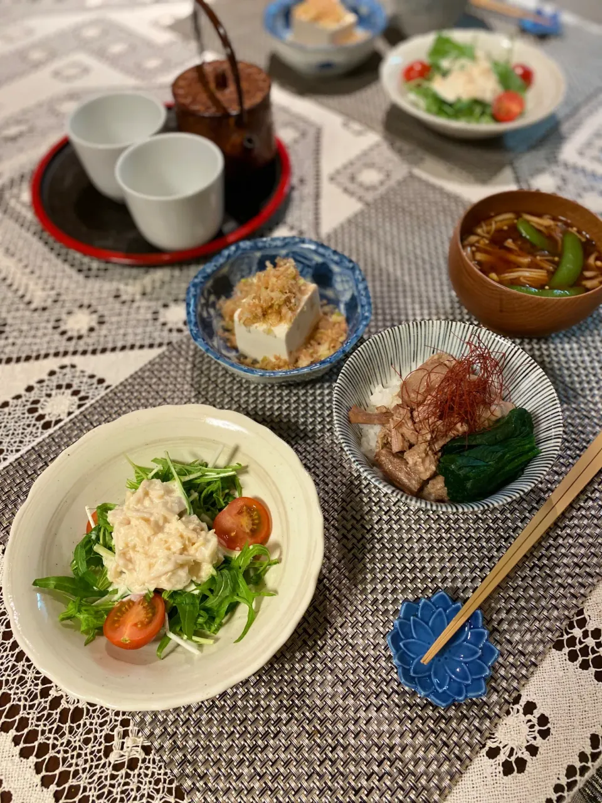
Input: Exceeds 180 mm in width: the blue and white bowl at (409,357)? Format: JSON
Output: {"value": false}
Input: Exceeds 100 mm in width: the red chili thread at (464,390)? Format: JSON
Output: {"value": false}
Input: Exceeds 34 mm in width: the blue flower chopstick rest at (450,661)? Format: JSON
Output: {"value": true}
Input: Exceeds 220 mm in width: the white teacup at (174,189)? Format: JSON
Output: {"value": false}
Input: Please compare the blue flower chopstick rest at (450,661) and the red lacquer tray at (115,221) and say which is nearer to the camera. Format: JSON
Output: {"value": "blue flower chopstick rest"}
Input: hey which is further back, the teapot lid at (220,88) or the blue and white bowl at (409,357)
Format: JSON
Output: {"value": "teapot lid"}
